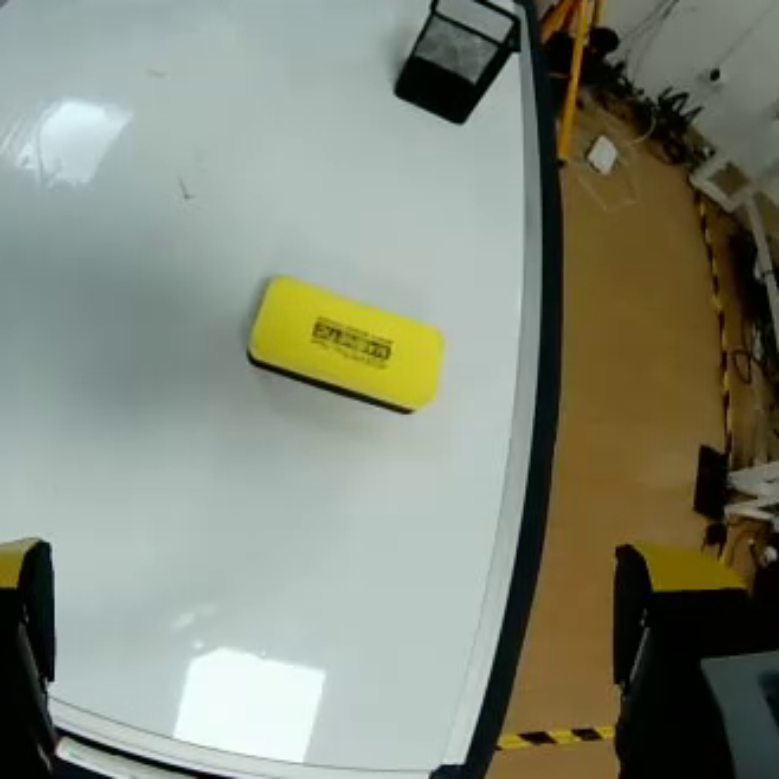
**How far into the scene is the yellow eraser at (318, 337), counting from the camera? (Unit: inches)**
Looks like 10.9 inches.

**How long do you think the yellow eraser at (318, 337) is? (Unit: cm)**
That's around 10.9 centimeters.

